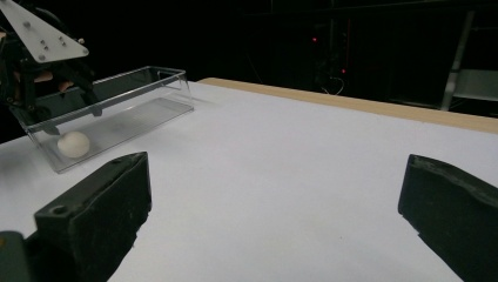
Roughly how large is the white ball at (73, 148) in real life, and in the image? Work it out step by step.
Physical span ~ 3.9 cm
Edge pixels: (73, 132), (73, 158)
Span in pixels = 158 - 132 = 26 px
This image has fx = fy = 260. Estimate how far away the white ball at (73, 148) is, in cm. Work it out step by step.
Depth = focal length * physical span / span in pixels = 260 * 3.9 / 26 = 39.0 cm
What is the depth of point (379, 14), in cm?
105.6
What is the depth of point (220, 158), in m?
0.350
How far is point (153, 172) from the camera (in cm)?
34.2
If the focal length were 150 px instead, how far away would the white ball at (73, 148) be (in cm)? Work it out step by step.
Depth = focal length * physical span / span in pixels = 150 * 3.9 / 26 = 22.5 cm
